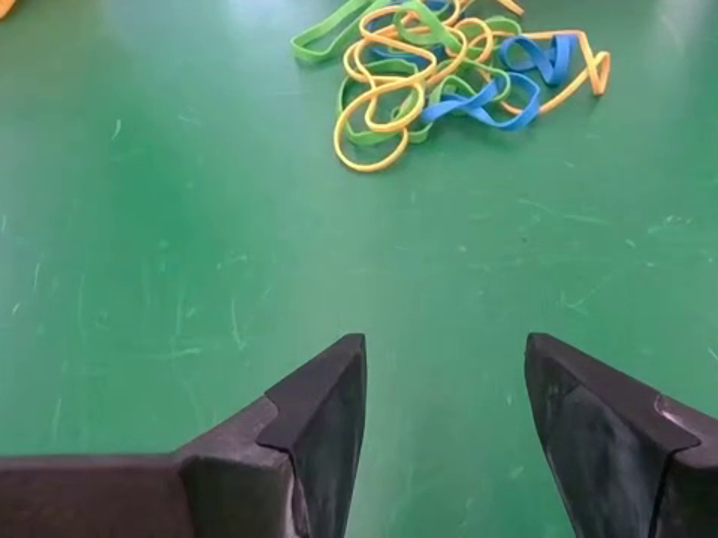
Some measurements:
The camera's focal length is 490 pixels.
| the spot at x=142, y=434 z-depth | 16.8 cm. |
| distance camera to the spot at x=241, y=274 | 20.0 cm. |
| sensor-to-spot at x=349, y=85 distance | 26.3 cm. |
| the spot at x=241, y=274 to the spot at x=38, y=169 dist | 13.8 cm. |
| viewer distance to the spot at x=38, y=169 | 25.7 cm. |
